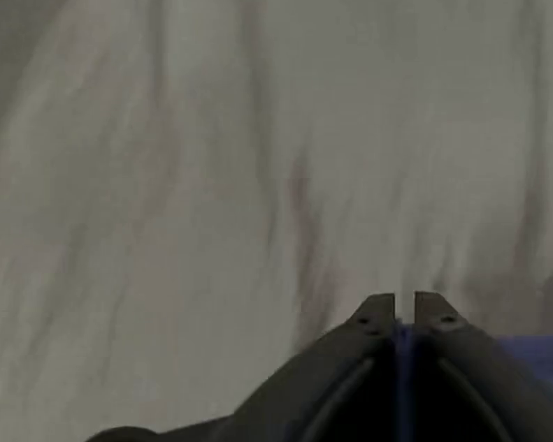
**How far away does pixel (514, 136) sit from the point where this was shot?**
159 mm

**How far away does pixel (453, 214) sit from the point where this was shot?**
161 mm

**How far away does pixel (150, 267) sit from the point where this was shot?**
195 mm

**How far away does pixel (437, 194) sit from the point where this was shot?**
165 mm

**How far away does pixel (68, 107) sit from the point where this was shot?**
242 mm

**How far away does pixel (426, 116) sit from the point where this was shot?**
174 mm

